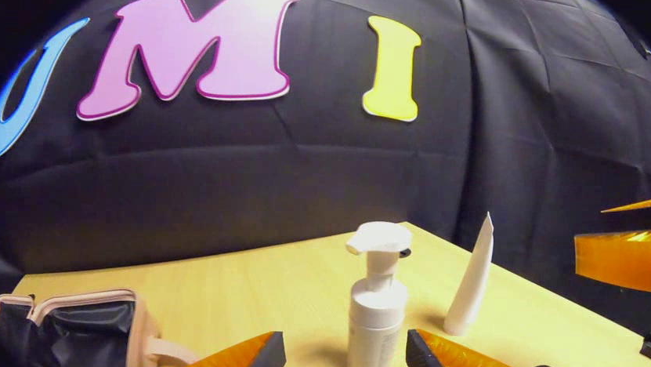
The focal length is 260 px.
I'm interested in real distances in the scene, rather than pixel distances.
(1) how far is it pixel [416, 219] to pixel [237, 181]
Roughly is fine.
Solution: 46 centimetres.
(2) Give me the range from the camera to the white pump bottle located at [377, 303]. Roughly is fine.
Solution: 15 centimetres.
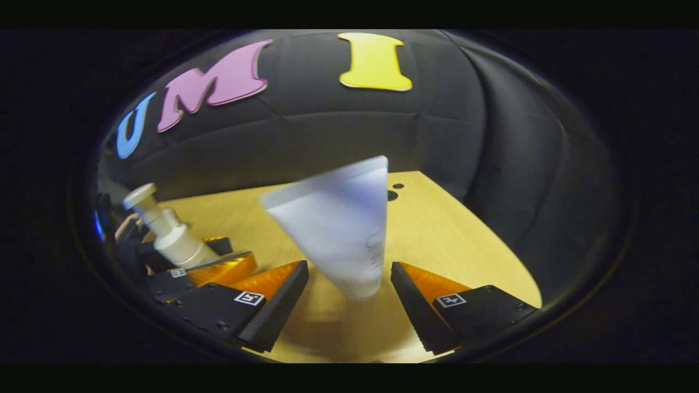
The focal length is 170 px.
(3) how far is it pixel [416, 244] to pixel [458, 298]
Roughly is fine.
Solution: 15 centimetres.
(4) Give me the range from the camera to pixel [329, 164]. Roughly is fine.
Solution: 39 centimetres.
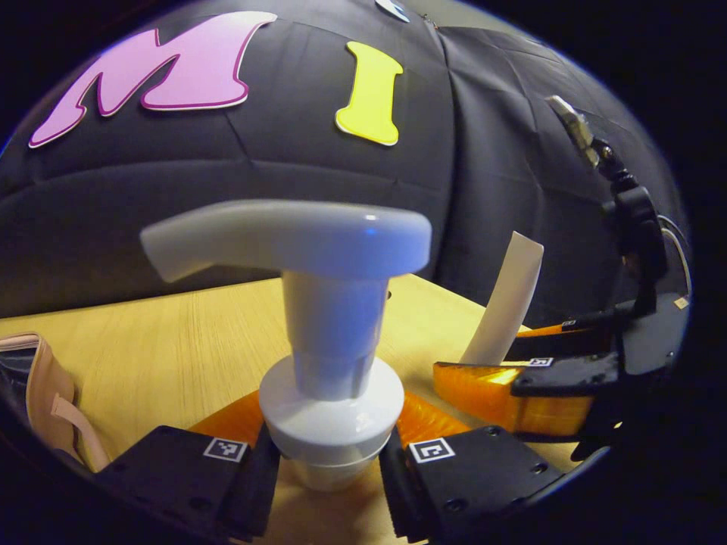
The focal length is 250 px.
(5) how far is it the white pump bottle located at [332, 333] to pixel [282, 116]
Roughly is fine.
Solution: 39 centimetres.
(6) Give me the range from the camera to pixel [316, 409]. Roughly is fine.
Solution: 7 centimetres.
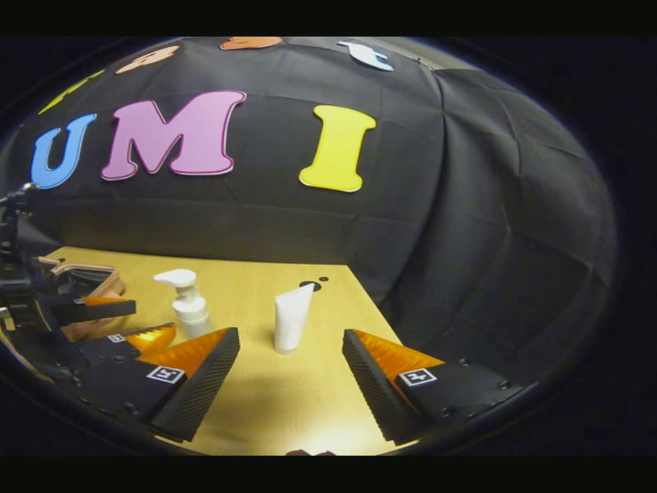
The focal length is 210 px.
(7) how far is it the tube located at [291, 318] to the pump bottle located at [187, 305]
Roughly is fine.
Solution: 13 centimetres.
(8) Give me the range from the camera to the tube located at [291, 318]. Roughly is fine.
Solution: 23 centimetres.
